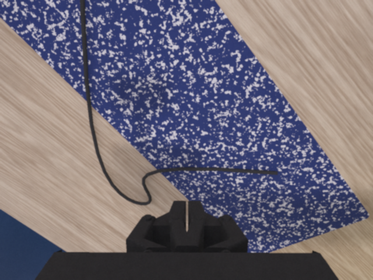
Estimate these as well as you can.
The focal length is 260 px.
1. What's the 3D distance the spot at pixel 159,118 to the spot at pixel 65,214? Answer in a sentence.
The spot at pixel 159,118 and the spot at pixel 65,214 sit about 315 mm from each other.
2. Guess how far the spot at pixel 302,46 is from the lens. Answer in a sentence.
The camera's distance to the spot at pixel 302,46 comes out to 298 mm.
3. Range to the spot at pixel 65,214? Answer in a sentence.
The camera's distance to the spot at pixel 65,214 comes out to 530 mm.
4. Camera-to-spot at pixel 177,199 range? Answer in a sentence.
From where the picture was taken, the spot at pixel 177,199 is about 456 mm away.
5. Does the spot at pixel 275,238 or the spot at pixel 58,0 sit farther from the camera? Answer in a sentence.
Between the spot at pixel 275,238 and the spot at pixel 58,0, the more distant from the lens is the spot at pixel 275,238.
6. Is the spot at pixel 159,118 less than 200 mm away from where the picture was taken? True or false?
false
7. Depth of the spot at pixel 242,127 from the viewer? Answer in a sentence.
Looking through the camera, the spot at pixel 242,127 is about 363 mm away.
